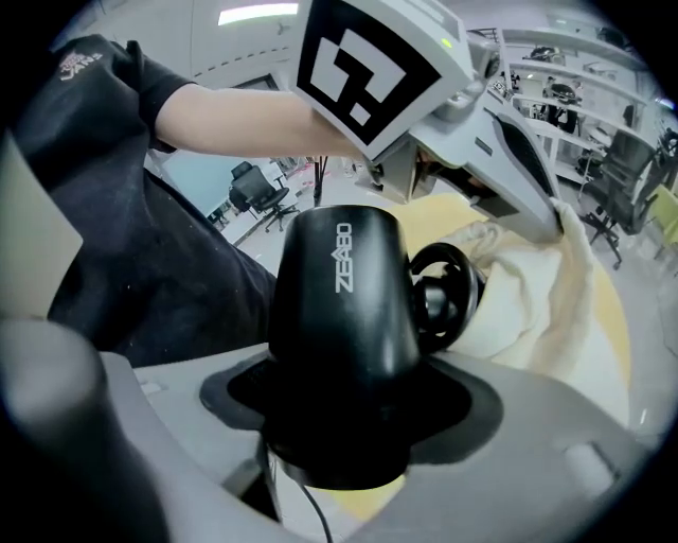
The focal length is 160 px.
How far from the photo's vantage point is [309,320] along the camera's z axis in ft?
0.274

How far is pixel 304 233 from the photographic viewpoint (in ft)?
0.324

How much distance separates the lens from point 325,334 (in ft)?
0.266

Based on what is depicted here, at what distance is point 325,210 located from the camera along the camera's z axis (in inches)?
3.97

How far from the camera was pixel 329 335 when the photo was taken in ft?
0.265

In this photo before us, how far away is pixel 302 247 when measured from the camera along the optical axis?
0.097m

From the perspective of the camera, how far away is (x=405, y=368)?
3.23 inches

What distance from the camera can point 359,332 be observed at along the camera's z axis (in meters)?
0.081

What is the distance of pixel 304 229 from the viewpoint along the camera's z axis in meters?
0.100
